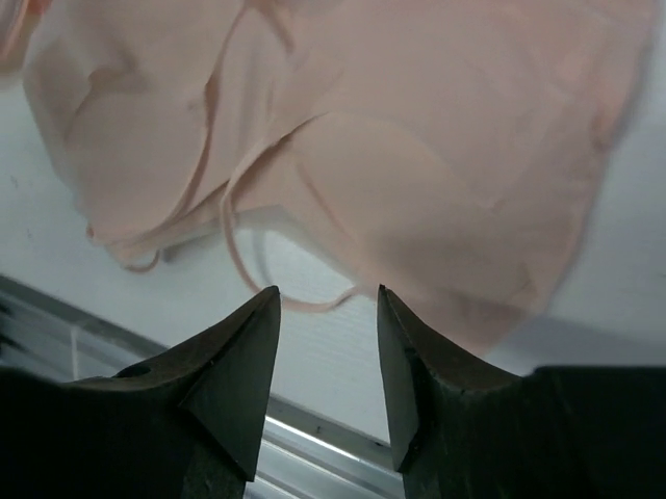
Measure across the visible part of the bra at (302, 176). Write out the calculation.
Real span ≈ 26.4 cm
Edges: (60, 176), (602, 176)
Apparent span = 602 - 60 = 542 px
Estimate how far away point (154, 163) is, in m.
0.212
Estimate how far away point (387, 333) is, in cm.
12.0
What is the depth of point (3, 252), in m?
0.329
